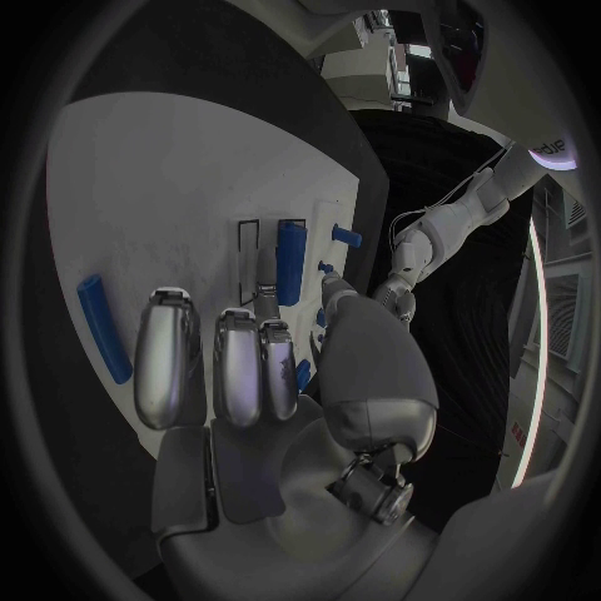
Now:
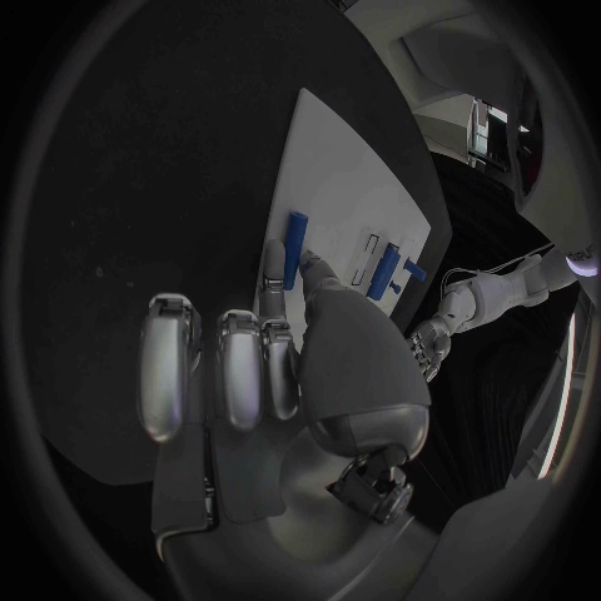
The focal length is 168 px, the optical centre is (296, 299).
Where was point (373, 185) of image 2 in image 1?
[229, 148]
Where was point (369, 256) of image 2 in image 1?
[257, 250]
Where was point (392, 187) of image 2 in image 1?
[272, 140]
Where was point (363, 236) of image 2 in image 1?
[237, 227]
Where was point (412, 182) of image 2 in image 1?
[310, 127]
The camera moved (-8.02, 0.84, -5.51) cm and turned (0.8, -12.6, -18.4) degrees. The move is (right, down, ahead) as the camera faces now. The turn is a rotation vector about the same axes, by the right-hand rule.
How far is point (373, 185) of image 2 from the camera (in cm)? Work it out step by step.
In image 1: (229, 148)
Lens distortion: too large to triangulate
Estimated depth ≈ 15.5 cm
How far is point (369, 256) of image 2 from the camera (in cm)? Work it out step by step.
In image 1: (257, 250)
Lens distortion: too large to triangulate
Estimated depth ≈ 19.0 cm
